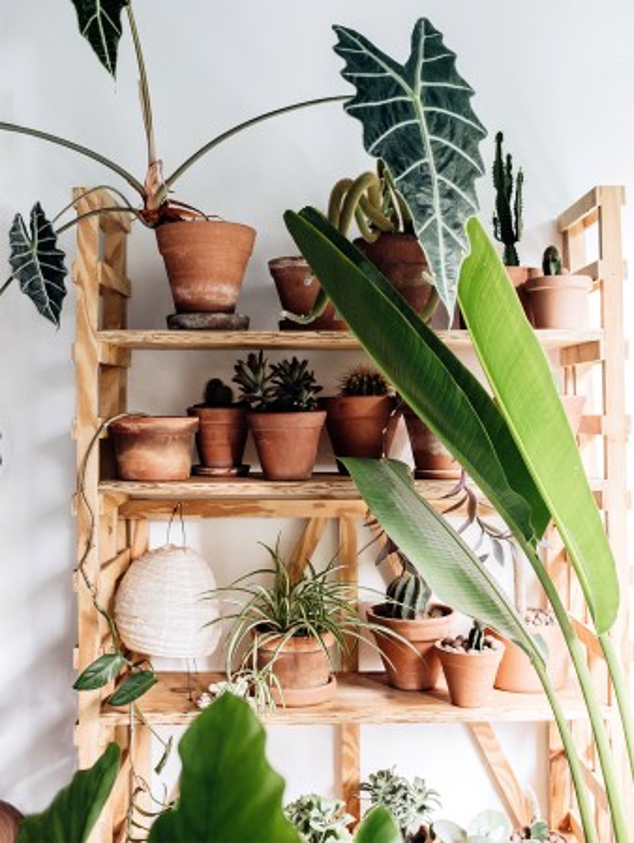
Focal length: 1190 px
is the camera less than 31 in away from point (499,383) No
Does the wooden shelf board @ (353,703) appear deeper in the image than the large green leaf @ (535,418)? Yes
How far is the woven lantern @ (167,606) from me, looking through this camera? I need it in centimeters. 202.9 cm
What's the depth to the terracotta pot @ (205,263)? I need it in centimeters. 196.8 cm
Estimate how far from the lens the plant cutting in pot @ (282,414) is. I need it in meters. 1.970 m
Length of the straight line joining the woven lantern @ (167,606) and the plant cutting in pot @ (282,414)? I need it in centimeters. 38.6 cm
